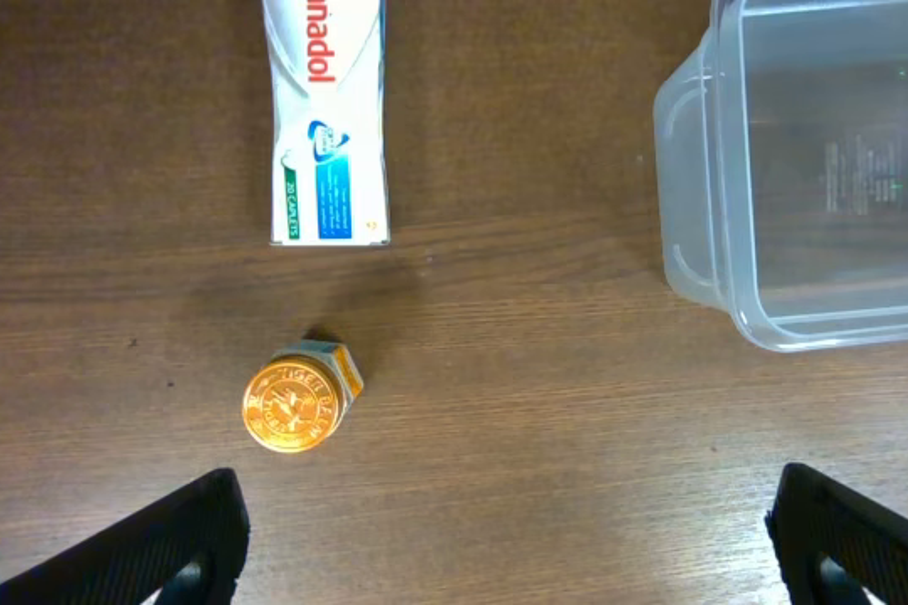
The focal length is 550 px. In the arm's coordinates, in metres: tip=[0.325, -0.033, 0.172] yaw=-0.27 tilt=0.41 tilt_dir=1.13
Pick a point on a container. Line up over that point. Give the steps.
Container: at (855, 111)
Going straight down, the gripper lands at: (487, 350)
Offset right in the image ≈ 0.192 m
Offset up in the image ≈ 0.126 m
Image right, in the arm's axes = (cos(yaw), sin(yaw)) = (cos(-0.27), sin(-0.27)) = (0.964, -0.267)
Image up, in the arm's axes = (-sin(yaw), cos(yaw)) = (0.267, 0.964)
Move = offset right × image right + offset up × image up = 0.192 × (0.964, -0.267) + 0.126 × (0.267, 0.964) = (0.219, 0.070) m
Goal = tip + move = (0.325, -0.033) + (0.219, 0.070) = (0.544, 0.037) m
Length of the move = √(0.219² + 0.070²) = 0.230 m
Lined up before moving (within 0.02 m)? 0.230 ≥ 0.02, so no
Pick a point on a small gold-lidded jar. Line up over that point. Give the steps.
Small gold-lidded jar: at (301, 394)
Going straight down, the gripper lands at: (487, 350)
Offset right in the image ≈ -0.076 m
Offset up in the image ≈ -0.010 m
Image right, in the arm's axes = (cos(yaw), sin(yaw)) = (cos(-0.27), sin(-0.27)) = (0.964, -0.267)
Image up, in the arm's axes = (-sin(yaw), cos(yaw)) = (0.267, 0.964)
Move = offset right × image right + offset up × image up = -0.076 × (0.964, -0.267) + (-0.010) × (0.267, 0.964) = (-0.076, 0.011) m
Goal = tip + move = (0.325, -0.033) + (-0.076, 0.011) = (0.249, -0.022) m
Length of the move = √((-0.076)² + 0.011²) = 0.077 m
Lined up before moving (within 0.02 m)? 0.077 ≥ 0.02, so no
